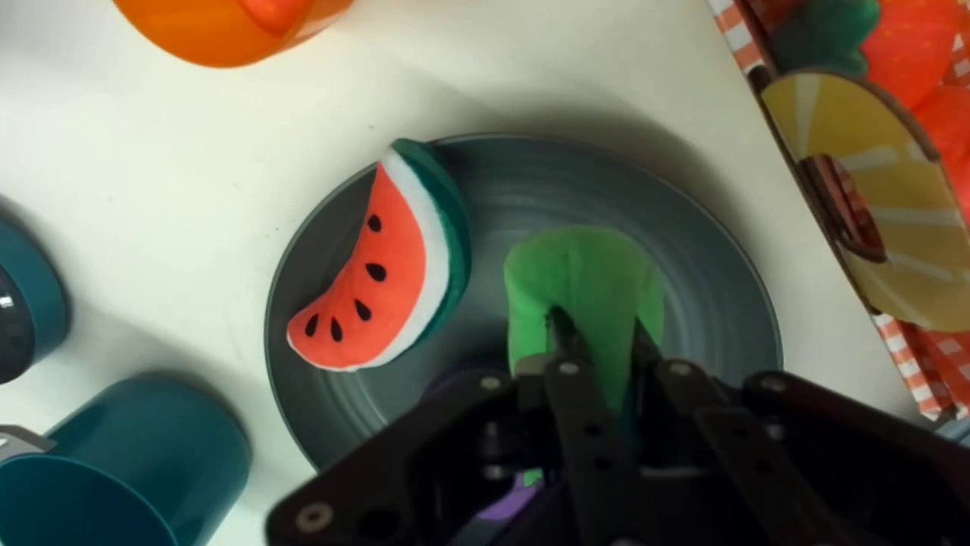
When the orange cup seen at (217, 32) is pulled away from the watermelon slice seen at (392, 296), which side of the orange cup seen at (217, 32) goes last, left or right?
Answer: right
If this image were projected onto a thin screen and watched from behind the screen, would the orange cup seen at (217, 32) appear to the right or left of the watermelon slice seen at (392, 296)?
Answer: right
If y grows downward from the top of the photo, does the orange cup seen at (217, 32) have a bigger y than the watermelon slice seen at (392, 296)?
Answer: no
